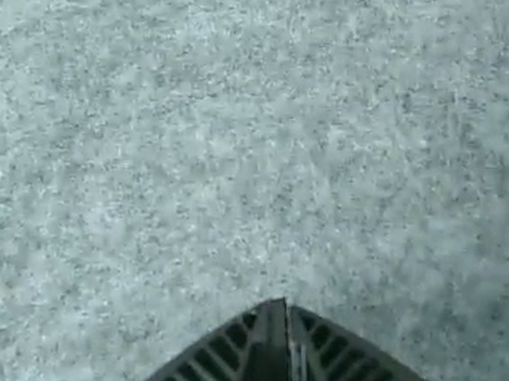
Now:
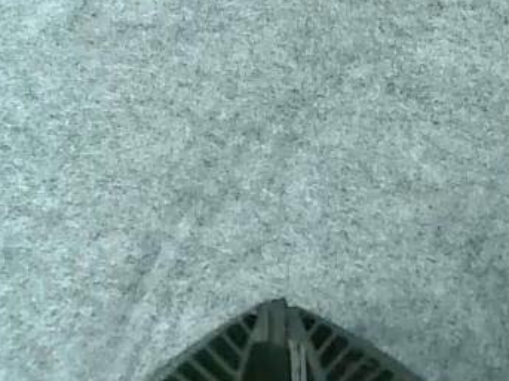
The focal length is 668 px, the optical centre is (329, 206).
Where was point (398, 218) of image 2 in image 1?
[203, 201]
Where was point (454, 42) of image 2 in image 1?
[210, 9]
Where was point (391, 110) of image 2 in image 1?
[167, 100]
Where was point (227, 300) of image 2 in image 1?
[57, 348]
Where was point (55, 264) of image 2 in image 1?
out of view
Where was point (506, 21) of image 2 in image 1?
out of view
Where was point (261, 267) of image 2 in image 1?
[82, 303]
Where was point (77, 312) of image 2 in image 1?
out of view
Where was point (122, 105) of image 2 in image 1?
out of view
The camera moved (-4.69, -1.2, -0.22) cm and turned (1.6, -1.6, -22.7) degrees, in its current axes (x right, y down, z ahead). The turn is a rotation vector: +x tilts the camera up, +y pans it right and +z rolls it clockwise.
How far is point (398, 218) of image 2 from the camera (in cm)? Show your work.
Match in image 1: (203, 201)
Lens distortion: small
With the camera's turn undone = (203, 201) rotated by (-1.6, 1.6, 22.7) degrees = (230, 175)
Parallax in x = 230 - 398 = -168 px
Pixels from centre = 230 - 329 = -99 px
Depth = (focal length * move right - pixels from centre * move ahead) / parallax = (668 * (-4.69) - (-99) * (-0.22)) / (-168) = (-3132.92 - 21.78) / (-168) = -3154.7 / (-168) = 18.8 cm
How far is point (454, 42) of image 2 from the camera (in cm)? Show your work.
Match in image 1: (210, 9)
Lens distortion: small
With the camera's turn undone = (210, 9) rotated by (-1.6, 1.6, 22.7) degrees = (310, 3)
Parallax in x = 310 - 454 = -144 px
Pixels from centre = 310 - 329 = -19 px
Depth = (focal length * move right - pixels from centre * move ahead) / parallax = (668 * (-4.69) - (-19) * (-0.22)) / (-144) = (-3132.92 - 4.18) / (-144) = -3137.1 / (-144) = 21.8 cm
